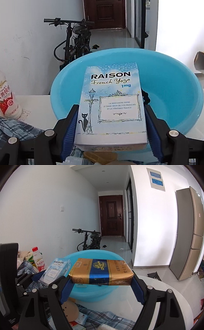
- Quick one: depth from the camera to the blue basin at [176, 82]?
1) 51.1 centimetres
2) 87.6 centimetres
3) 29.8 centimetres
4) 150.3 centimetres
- 3
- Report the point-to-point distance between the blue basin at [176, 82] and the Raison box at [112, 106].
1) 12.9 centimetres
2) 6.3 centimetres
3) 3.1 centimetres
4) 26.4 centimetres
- 4
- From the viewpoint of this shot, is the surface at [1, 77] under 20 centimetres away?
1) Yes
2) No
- 2
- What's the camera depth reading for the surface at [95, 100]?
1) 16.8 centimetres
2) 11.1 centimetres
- 2
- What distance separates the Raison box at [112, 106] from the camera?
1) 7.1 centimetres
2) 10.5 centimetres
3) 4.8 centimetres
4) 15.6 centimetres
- 2
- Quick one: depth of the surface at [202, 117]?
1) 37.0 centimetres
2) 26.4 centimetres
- 2
